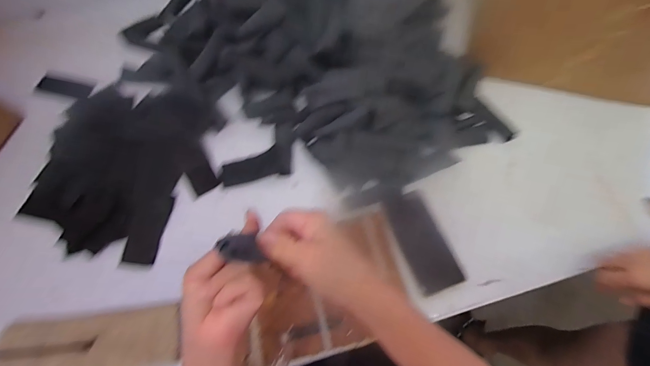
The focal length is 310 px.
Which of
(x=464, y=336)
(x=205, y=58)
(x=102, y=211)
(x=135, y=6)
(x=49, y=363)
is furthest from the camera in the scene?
(x=135, y=6)

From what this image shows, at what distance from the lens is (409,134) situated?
0.531 m

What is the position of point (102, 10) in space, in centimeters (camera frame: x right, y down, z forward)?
(-80.6, -62.2, 111.6)

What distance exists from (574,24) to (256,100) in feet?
1.790

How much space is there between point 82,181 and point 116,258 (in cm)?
16.1

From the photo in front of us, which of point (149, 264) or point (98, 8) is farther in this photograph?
point (98, 8)

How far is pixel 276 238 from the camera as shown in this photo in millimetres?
272

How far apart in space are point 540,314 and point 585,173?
85.0 cm

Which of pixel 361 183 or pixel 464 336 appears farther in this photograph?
pixel 464 336

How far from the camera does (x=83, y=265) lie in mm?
514

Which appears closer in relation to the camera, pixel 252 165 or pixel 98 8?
pixel 252 165

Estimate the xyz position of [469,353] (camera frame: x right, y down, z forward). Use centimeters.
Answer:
(14.1, 16.6, 30.1)

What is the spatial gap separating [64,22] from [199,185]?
886 mm

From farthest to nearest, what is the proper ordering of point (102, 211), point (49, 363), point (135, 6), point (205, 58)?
point (135, 6)
point (205, 58)
point (102, 211)
point (49, 363)

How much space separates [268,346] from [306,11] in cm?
58.2

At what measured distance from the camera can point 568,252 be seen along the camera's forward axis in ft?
1.611

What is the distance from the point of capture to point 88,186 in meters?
0.550

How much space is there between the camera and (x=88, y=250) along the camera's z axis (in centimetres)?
52.0

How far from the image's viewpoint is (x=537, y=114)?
57.1 centimetres

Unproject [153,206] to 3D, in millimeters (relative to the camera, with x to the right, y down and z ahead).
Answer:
(-298, 42, 535)

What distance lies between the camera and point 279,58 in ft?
1.919

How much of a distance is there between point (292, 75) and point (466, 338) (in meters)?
1.063

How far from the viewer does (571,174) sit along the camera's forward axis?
0.543 metres
